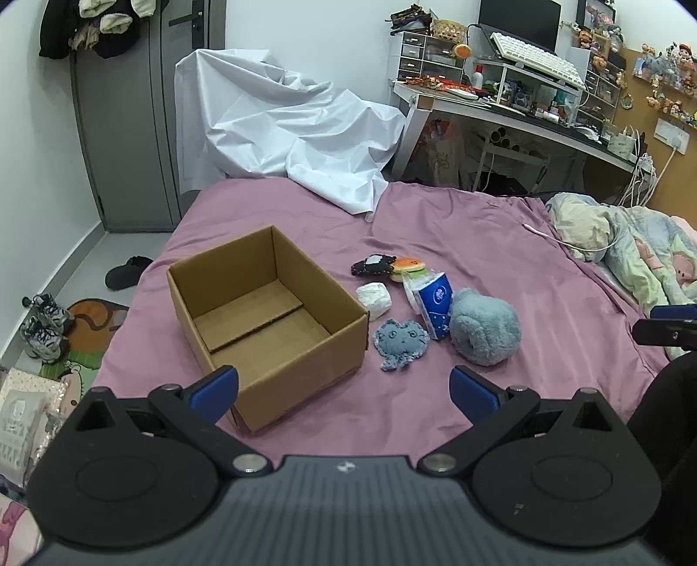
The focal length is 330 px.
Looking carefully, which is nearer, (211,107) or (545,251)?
(545,251)

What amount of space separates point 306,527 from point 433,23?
1173 mm

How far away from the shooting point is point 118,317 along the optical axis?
3.130 ft

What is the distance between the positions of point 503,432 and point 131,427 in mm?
91

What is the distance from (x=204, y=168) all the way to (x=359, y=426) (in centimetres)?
81.0

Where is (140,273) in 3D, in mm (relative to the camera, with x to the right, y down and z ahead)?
(-784, -67, 1071)

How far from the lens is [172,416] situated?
7.3 cm

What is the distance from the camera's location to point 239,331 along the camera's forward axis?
396 millimetres

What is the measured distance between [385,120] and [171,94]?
86.0 centimetres

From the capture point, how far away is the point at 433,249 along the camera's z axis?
544 mm

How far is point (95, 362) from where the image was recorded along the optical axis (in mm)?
799

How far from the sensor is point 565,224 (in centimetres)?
61.5

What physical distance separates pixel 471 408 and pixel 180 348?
362mm

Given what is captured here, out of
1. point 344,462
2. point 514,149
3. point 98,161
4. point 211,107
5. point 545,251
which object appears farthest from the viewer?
point 98,161

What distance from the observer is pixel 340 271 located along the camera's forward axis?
0.489 m

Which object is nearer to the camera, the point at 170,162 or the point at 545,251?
the point at 545,251

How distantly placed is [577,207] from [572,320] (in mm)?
362

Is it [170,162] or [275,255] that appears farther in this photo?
[170,162]

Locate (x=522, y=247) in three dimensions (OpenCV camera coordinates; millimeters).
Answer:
(371, -91, 600)

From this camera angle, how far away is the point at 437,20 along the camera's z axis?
2.392ft

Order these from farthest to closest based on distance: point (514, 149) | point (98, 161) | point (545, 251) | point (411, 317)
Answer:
1. point (98, 161)
2. point (514, 149)
3. point (545, 251)
4. point (411, 317)

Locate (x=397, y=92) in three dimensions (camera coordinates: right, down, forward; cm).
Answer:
(16.2, -60.9, 85.5)

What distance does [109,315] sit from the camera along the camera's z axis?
0.956m
